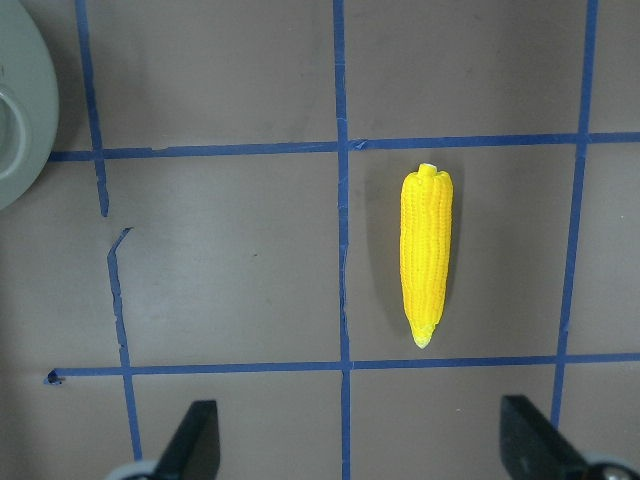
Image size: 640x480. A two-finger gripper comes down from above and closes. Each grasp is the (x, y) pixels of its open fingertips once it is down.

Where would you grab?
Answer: [[387, 259], [454, 258]]

